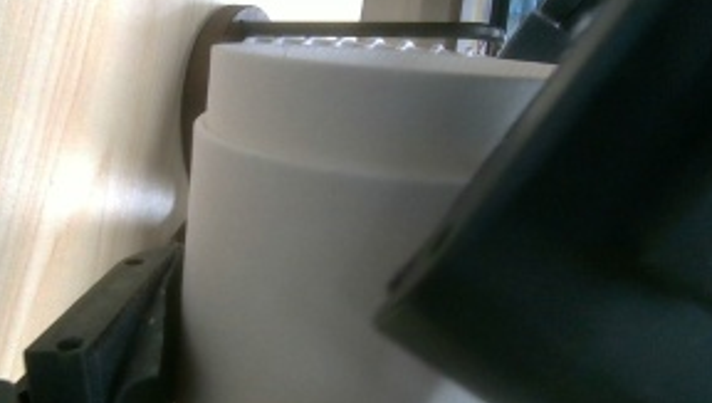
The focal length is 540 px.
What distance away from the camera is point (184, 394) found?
0.078 metres

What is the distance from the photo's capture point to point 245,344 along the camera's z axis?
6.7 cm

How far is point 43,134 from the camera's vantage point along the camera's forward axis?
155 mm

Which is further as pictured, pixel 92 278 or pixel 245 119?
pixel 92 278

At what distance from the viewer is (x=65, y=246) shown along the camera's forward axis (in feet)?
0.561

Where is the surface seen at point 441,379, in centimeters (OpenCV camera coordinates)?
(1.0, 2.1, 6.1)

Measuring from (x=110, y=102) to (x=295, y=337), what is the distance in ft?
0.501

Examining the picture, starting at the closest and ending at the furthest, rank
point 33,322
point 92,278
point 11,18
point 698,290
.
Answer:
point 698,290
point 11,18
point 33,322
point 92,278

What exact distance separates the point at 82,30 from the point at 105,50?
0.040 feet

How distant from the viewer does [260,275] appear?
0.064 m

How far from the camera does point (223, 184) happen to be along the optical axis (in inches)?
2.63

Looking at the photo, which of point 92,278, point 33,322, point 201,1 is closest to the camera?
point 33,322

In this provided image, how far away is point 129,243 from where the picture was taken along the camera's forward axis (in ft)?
0.681

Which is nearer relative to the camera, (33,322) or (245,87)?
(245,87)

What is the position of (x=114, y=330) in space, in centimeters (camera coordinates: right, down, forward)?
(-3.2, 1.7, 6.8)

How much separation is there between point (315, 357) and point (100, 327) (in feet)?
0.094

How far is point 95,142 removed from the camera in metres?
0.179

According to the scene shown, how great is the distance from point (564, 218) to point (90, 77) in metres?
0.167

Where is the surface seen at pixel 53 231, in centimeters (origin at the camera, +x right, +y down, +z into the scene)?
(-9.5, 0.9, 16.4)

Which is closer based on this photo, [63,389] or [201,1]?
[63,389]

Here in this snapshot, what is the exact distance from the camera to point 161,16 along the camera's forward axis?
0.208 meters

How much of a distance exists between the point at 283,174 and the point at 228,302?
1.9 cm
